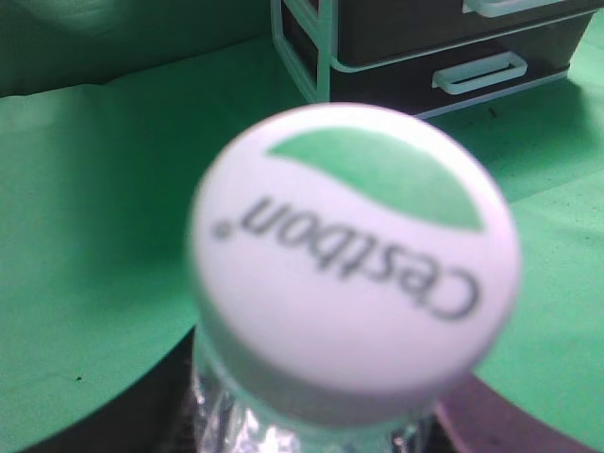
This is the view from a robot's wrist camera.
camera-to-spot at pixel <32, 159> distance: 52.5 centimeters
more remote of the spot at pixel <153, 32> and the spot at pixel <53, 384>: The spot at pixel <153, 32>
depth reading for the spot at pixel <161, 91>: 59.9 centimeters
distance from the spot at pixel <53, 384> to the spot at pixel <567, 123>: 59.4 centimeters
